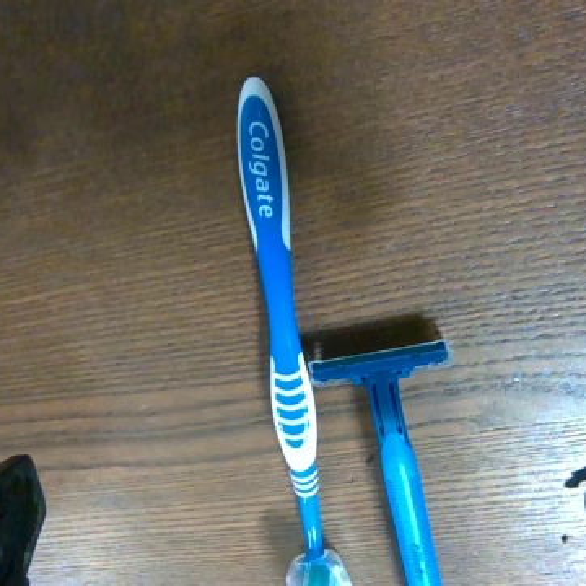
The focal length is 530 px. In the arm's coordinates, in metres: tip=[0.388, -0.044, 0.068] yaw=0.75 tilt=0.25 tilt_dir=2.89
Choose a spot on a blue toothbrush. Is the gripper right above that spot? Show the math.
Blue toothbrush: at (259, 179)
Going straight down, the gripper lands at: (323, 360)
Offset right in the image ≈ -0.019 m
Offset up in the image ≈ 0.053 m
Image right, in the arm's axes = (cos(yaw), sin(yaw)) = (cos(0.75), sin(0.75)) = (0.732, 0.682)
Image up, in the arm's axes = (-sin(yaw), cos(yaw)) = (-0.682, 0.732)
Move = offset right × image right + offset up × image up = -0.019 × (0.732, 0.682) + 0.053 × (-0.682, 0.732) = (-0.050, 0.026) m
New position = tip + move = (0.388, -0.044) + (-0.050, 0.026) = (0.338, -0.018) m
Length of the move = √((-0.050)² + 0.026²) = 0.056 m
Lined up (within 0.02 m)? 0.056 ≥ 0.02, so no
